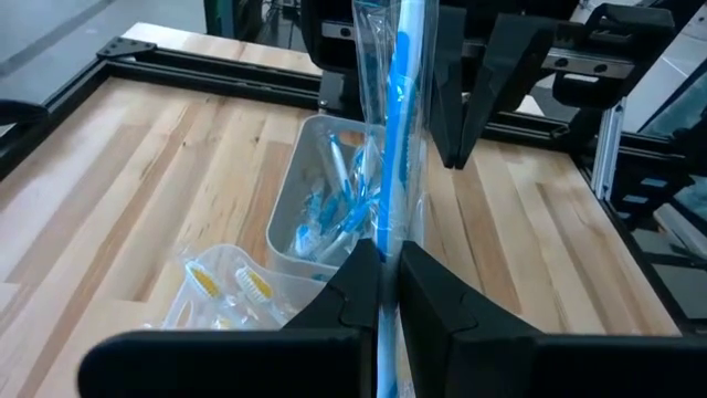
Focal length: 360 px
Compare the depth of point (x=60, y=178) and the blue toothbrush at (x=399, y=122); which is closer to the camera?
It looks like the blue toothbrush at (x=399, y=122) is nearer.

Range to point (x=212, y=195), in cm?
Roughly 40.2 cm.

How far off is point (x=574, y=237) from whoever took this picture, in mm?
Depth: 462 mm.

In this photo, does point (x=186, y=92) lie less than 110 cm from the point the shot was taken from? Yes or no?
Yes.

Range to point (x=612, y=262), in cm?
It's about 44.2 cm away.

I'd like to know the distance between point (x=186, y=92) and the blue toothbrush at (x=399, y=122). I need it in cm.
It's about 52.2 cm.

